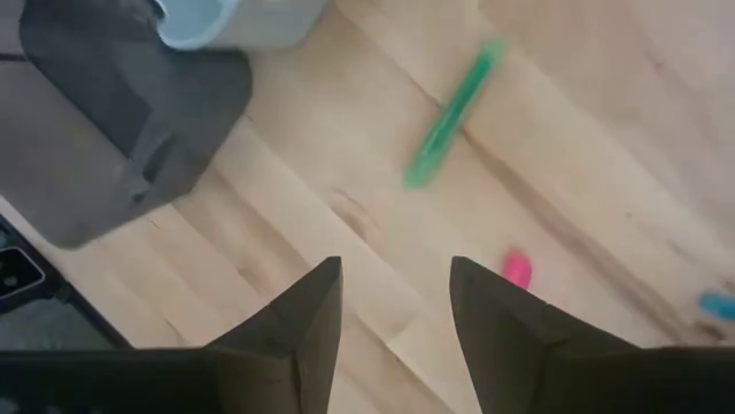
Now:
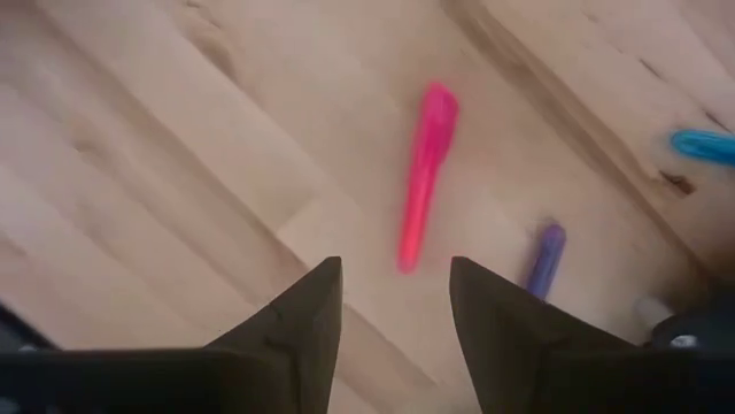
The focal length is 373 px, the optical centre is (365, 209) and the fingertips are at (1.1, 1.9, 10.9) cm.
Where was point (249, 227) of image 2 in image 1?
[368, 339]
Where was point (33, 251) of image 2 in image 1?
[191, 339]
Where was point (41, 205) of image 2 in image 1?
[205, 309]
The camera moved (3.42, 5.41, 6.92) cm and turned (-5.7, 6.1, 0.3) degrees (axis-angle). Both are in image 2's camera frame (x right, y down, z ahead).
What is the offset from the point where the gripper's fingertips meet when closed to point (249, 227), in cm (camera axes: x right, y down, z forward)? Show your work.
In image 1: (368, 339)
Lens distortion: small
With the camera's turn undone = (368, 339) rotated by (5.7, -6.1, -0.3) degrees = (329, 299)
Disparity in x = 329 − 249 = 80 px
Pixels from centre = 329 − 365 = -36 px
Depth = (focal length × move right − pixels from centre × move ahead) / disparity = (373 × 3.42 − (-36) × 6.92) / 80 = (1275.66 − (-249.12)) / 80 = 1524.78 / 80 = 19.1 cm
Right of the camera = (x − centre x) × depth / focal length = (249 − 365) × 19.1 / 373 = -5.9 cm
Down from the camera = (y − centre y) × depth / focal length = (227 − 209) × 19.1 / 373 = 0.9 cm
Offset = (right, down, depth) − fingertips = (-5.9, 0.9, 19.1) − (1.1, 1.9, 10.9) = (-7.0, -1.0, 8.2) cm
Between the fingers? no
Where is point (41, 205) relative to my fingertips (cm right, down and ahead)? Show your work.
In image 1: (205, 309)
Lens distortion: small
With the camera's turn undone = (205, 309) rotated by (5.7, -6.1, -0.3) degrees = (160, 275)
Disparity in x = 160 − 41 = 119 px
Pixels from centre = 160 − 365 = -205 px
Depth = (focal length × move right − pixels from centre × move ahead) / disparity = (373 × 3.42 − (-205) × 6.92) / 119 = (1275.66 − (-1418.6)) / 119 = 2694.26 / 119 = 22.6 cm
Right of the camera ≈ -19.8 cm
Down from the camera ≈ -0.3 cm
Offset = (right, down, depth) − fingertips = (-19.8, -0.3, 22.6) − (1.1, 1.9, 10.9) = (-20.9, -2.2, 11.7) cm
Between the fingers? no
